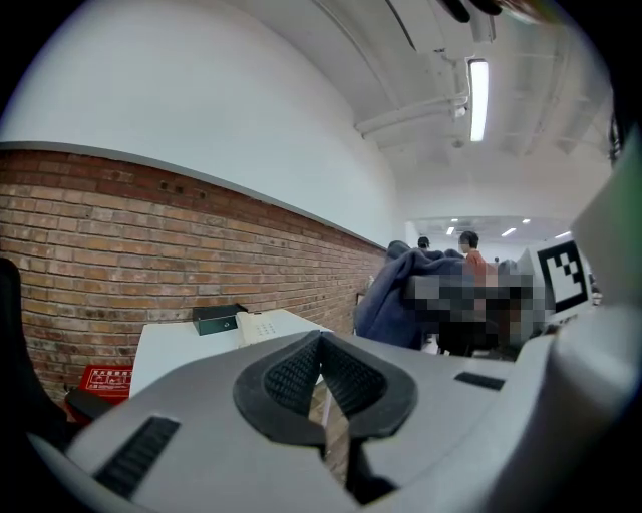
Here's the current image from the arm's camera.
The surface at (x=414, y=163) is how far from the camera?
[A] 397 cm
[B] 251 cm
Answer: [B]
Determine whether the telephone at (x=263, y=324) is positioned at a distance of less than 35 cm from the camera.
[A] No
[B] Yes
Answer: [A]
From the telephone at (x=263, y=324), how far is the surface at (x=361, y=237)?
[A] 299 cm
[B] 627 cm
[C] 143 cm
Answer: [C]
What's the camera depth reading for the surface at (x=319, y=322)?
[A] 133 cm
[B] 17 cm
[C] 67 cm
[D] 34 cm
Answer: [A]
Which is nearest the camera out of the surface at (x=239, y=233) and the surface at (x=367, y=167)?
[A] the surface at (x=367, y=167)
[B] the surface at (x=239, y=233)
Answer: [B]
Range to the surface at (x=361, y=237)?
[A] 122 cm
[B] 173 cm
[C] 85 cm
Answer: [B]
